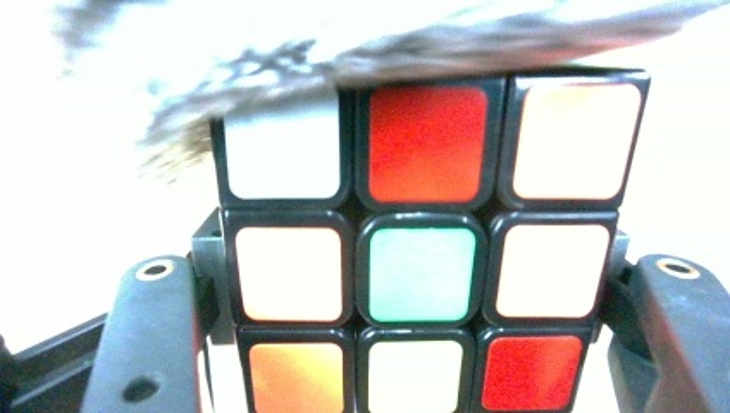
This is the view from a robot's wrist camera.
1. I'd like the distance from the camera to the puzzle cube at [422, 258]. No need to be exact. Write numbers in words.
Seven centimetres
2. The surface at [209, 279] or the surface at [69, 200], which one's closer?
The surface at [209, 279]
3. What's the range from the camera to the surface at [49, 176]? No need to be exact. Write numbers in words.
Twenty-three centimetres
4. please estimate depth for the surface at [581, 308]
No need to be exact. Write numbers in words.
Seven centimetres
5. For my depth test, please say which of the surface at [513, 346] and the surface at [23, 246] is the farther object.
The surface at [23, 246]
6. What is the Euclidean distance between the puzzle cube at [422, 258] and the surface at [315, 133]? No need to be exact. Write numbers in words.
Three centimetres
